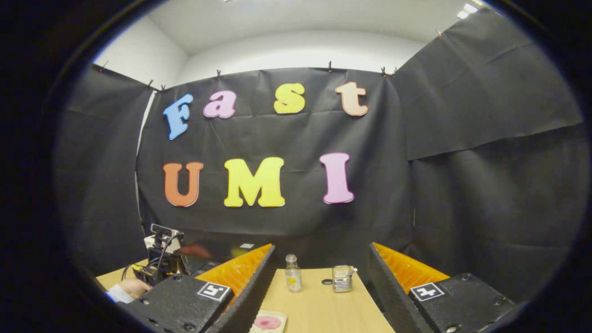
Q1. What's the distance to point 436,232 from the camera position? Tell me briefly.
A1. 643 mm.

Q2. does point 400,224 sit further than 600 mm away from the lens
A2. Yes

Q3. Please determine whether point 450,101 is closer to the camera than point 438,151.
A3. Yes

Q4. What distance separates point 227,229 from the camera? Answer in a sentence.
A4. I'd estimate 960 mm.

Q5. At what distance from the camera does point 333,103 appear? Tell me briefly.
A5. 1057 mm from the camera.

